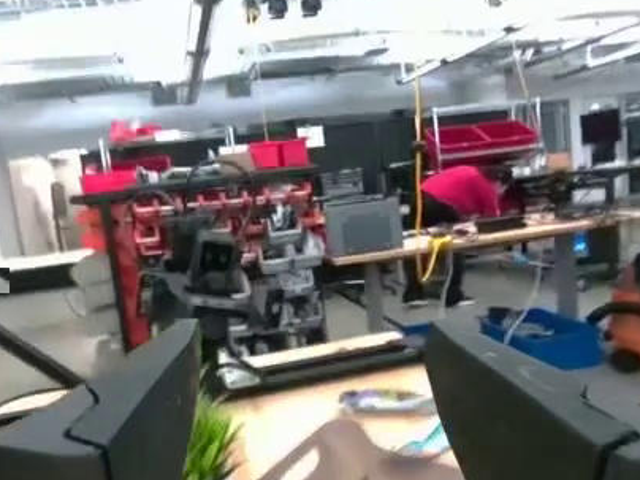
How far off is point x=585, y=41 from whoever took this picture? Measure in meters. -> ~5.46 metres
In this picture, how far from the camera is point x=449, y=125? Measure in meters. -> ~5.64 metres
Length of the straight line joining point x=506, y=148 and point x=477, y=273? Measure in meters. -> ~1.44 metres
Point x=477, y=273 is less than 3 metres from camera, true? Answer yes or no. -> no
